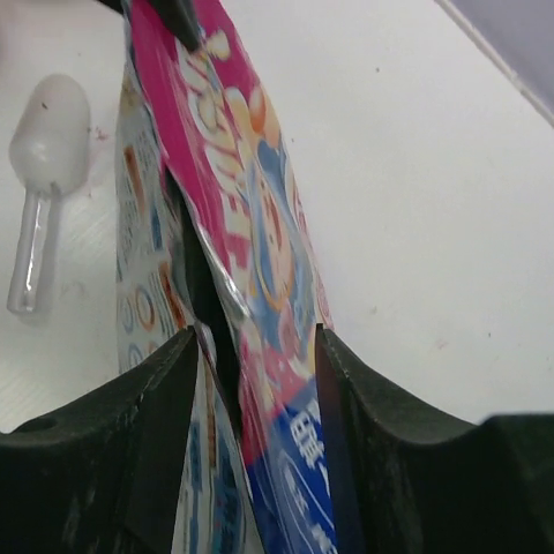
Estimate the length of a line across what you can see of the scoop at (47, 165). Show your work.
True size ~ 22.4 cm
Edges: (38, 308), (54, 74)
Apparent size = sqrt((54 - 38)**2 + (308 - 74)**2) = 235 px
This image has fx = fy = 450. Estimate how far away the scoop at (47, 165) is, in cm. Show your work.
Depth = focal length * true size / apparent size = 450 * 22.4 / 235 = 42.9 cm
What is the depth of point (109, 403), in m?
0.09
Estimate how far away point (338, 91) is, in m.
0.51
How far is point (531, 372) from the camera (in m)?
0.50
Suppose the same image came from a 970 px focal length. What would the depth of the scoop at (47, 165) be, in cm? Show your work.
Depth = focal length * true size / apparent size = 970 * 22.4 / 235 = 92.5 cm
